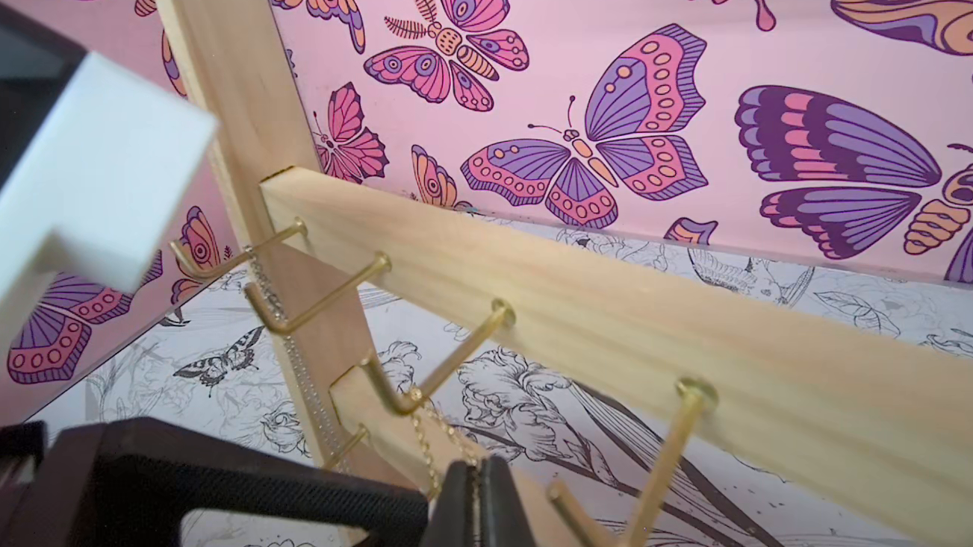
**does the gripper's pointing line pass within 0.032 metres of the pale wooden ladder stand at (739, 321)
[A] No
[B] Yes**
A

**Say the depth of the pale wooden ladder stand at (739, 321).
[A] 0.057 metres
[B] 0.039 metres
[C] 0.084 metres**
C

